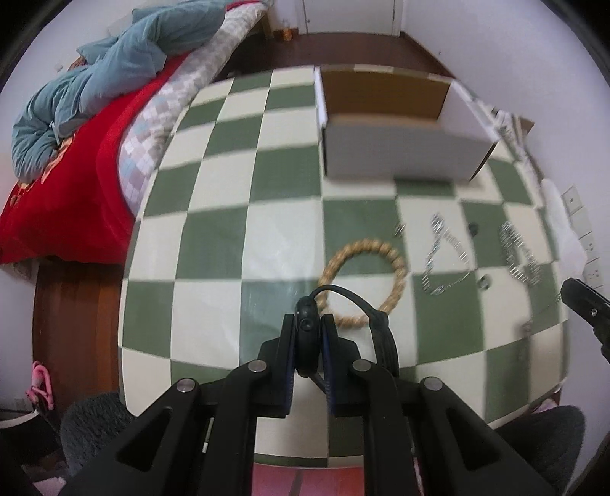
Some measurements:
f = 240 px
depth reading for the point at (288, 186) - 23.4cm
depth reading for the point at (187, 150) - 27.4cm
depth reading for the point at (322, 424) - 15.8cm
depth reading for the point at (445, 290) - 18.5cm
